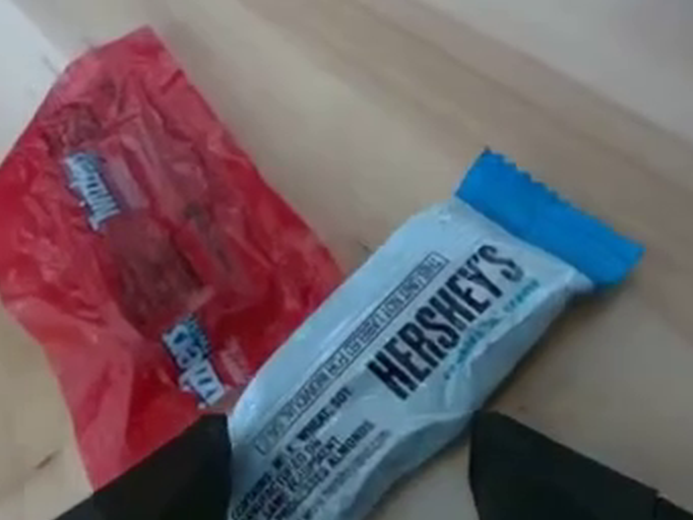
A hand sweeping in sideways from the right side of the frame would come level with which one first, the red packet at 163,271 or the blue multicolour candy packet at 366,393? -> the blue multicolour candy packet
Looking from the bottom of the picture upward, is the red packet at 163,271 seen later than the blue multicolour candy packet at 366,393? -> yes
If the robot pushed the red packet at 163,271 sideways toward the blue multicolour candy packet at 366,393, would it push to the left or right, as seen by the camera? -> right
